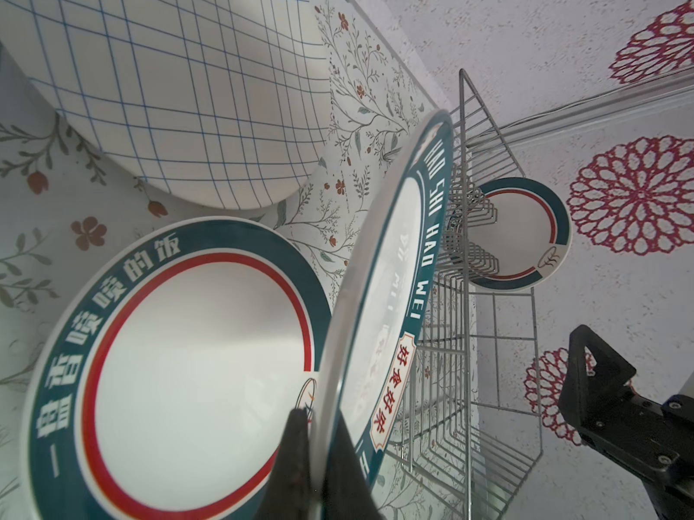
How far into the scene is the spot at column 617, row 94, counting from the camera? Use inches. Answer: 23.5
Quick one: depth of the cream grid-lined plate seen at column 175, row 99? Use inches. Answer: 7.2
Say how far the spot at column 656, row 14 is from the cream grid-lined plate seen at column 175, row 99. Use inches. Answer: 26.0
Estimate the distance from the camera to the spot at column 656, row 14. Use inches. Answer: 18.2
